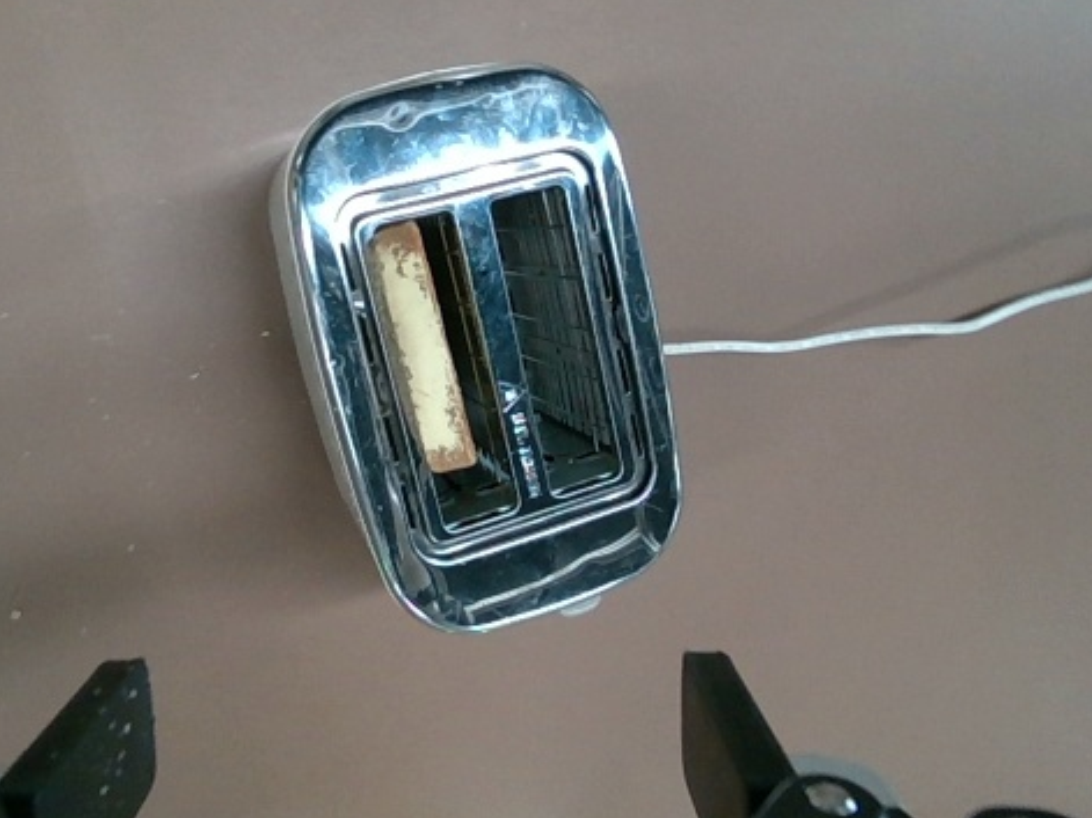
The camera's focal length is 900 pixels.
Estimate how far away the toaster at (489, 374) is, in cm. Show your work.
Real size ~ 24.6 cm
Edges: (415, 78), (549, 611)
Size in pixels = sqrt((549 - 415)**2 + (611 - 78)**2) = 550 px
Distance from the camera = focal length * real size / size in pixels = 900 * 24.6 / 550 = 40.3 cm
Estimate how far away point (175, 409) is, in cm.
53.4
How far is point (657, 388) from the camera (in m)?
0.42
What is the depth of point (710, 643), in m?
0.65
